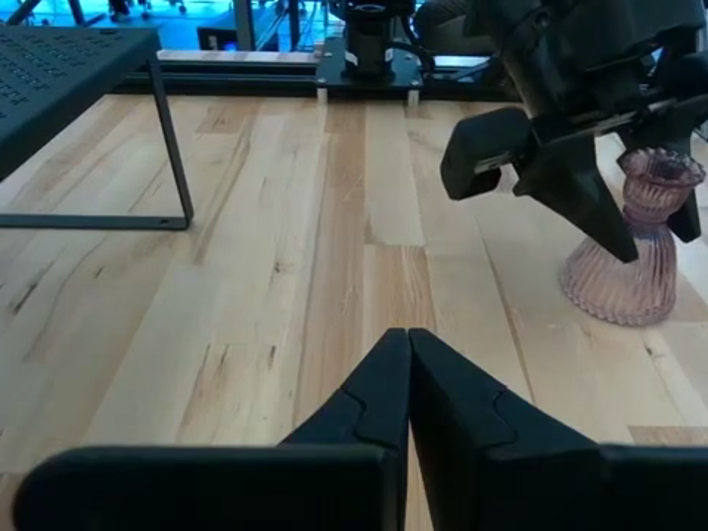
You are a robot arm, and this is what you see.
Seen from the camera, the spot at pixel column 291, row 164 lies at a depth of 0.47 meters.
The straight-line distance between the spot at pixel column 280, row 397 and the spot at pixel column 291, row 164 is 0.27 meters.
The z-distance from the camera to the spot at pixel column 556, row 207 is 0.28 meters.
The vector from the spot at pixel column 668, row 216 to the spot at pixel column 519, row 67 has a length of 0.13 meters.
